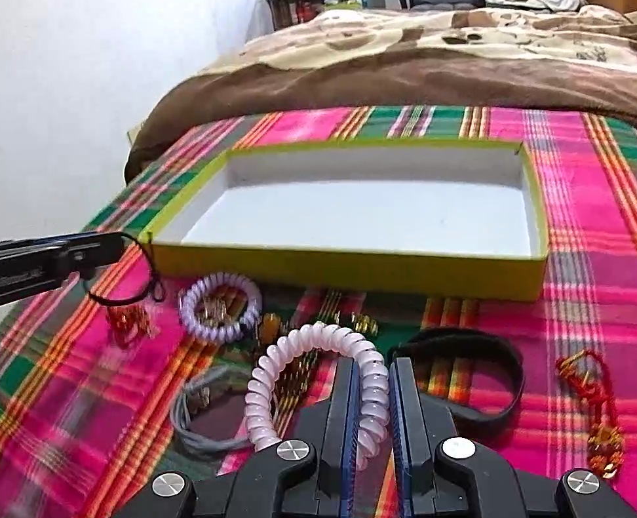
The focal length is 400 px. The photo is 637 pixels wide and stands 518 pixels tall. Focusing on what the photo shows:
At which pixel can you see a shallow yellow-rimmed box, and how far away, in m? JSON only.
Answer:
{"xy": [347, 259], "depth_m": 0.228}

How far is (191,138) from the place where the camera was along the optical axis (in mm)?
553

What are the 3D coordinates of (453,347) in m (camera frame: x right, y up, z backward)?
(0.066, -0.044, -0.187)

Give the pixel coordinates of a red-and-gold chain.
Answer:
[596, 400]

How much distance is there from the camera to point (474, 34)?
0.96m

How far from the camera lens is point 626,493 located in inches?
4.38

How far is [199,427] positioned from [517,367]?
16.3cm

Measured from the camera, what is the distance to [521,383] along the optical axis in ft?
0.52

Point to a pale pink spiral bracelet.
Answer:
(305, 343)

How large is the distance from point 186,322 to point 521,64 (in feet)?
2.94

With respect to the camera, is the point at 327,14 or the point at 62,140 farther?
the point at 327,14

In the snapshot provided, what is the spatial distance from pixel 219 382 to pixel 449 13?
1575 millimetres

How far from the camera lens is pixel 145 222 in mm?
383

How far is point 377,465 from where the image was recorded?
0.521 ft

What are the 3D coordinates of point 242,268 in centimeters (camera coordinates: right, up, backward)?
(-5.0, -0.6, -26.3)

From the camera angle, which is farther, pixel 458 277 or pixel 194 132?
pixel 194 132

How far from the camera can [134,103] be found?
1.61 meters

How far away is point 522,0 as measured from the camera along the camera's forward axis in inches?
77.66

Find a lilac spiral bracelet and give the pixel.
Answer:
(219, 305)

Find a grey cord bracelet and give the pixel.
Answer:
(203, 414)

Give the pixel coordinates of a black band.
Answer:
(462, 381)

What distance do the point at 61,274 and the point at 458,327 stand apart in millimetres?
191

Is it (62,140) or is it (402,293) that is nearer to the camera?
(402,293)
